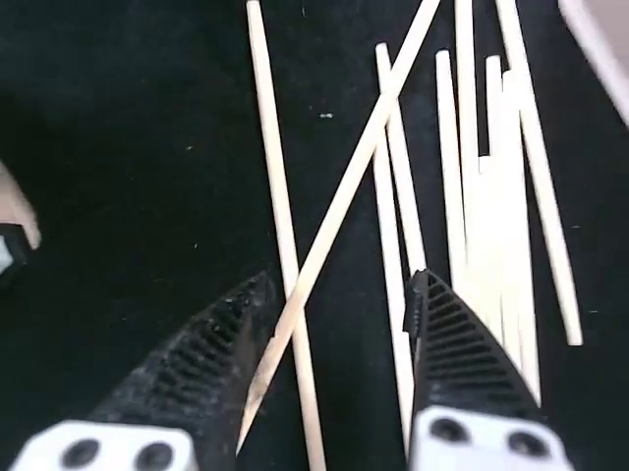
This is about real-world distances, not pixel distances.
Judging from the image, how far is the spot at pixel (135, 111) from the spot at pixel (140, 87)?
0.8 centimetres
If I drew a straight line from the spot at pixel (8, 395) to the spot at pixel (261, 241), how long would it be?
9.9 centimetres
Report the depth value at the spot at pixel (140, 87).
15.1 centimetres
Is the spot at pixel (44, 455) further away from the camera than the spot at pixel (381, 285)?
no
Tell me if the spot at pixel (261, 241) is nearer to the camera than 8.9 centimetres.
no
What distance separates the spot at pixel (278, 436) from the spot at pixel (381, 285)?
6.4 centimetres
How far away from the viewer does the spot at pixel (8, 395) sit?
14.7 centimetres
Report the depth value at the spot at pixel (135, 111).
15.1 centimetres
